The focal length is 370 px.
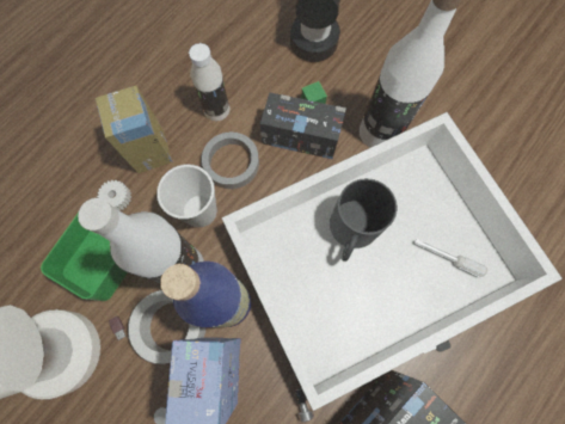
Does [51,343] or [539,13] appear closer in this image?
[51,343]

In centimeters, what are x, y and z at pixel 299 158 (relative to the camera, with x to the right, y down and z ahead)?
(2.9, -9.6, 68.1)

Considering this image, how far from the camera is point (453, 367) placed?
1.884ft

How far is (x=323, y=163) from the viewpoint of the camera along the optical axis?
678mm

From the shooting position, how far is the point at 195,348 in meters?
0.41

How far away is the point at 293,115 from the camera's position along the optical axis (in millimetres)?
625

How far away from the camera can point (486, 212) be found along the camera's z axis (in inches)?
24.05

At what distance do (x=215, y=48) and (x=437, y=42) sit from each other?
0.45 meters

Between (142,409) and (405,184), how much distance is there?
1.856 ft

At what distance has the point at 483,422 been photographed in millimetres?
551

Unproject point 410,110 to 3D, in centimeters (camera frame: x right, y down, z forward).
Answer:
(18.7, -14.9, 56.3)

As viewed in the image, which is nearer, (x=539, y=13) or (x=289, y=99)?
(x=289, y=99)

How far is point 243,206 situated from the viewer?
653 millimetres

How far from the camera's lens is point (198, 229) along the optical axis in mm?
640

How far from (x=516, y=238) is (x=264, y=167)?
1.367 ft

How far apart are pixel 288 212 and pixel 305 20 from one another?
32.6cm
